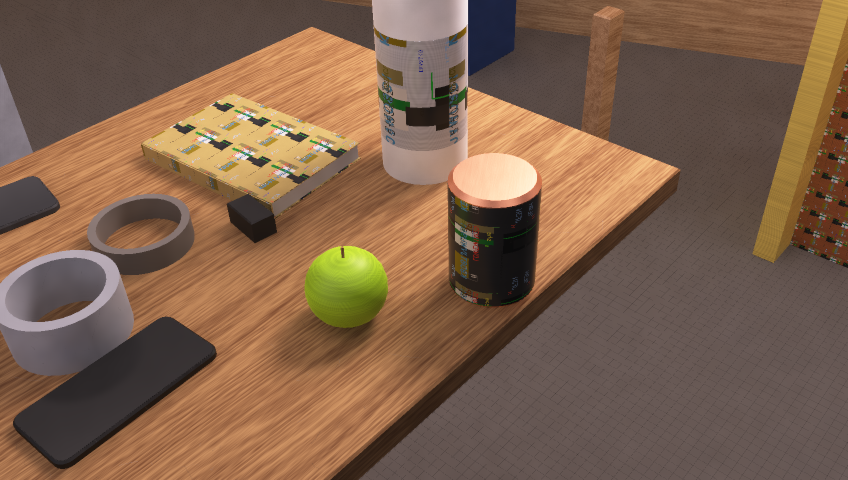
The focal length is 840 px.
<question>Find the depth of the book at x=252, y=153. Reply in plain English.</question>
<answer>Estimated at 34.1 in.</answer>
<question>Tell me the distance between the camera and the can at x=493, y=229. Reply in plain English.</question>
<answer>It's about 25.5 in away.</answer>
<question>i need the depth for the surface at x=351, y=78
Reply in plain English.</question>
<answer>Maybe 40.5 in.</answer>
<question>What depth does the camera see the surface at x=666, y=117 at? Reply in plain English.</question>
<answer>105.9 in.</answer>
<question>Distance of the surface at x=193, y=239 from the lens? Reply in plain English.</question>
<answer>Approximately 30.8 in.</answer>
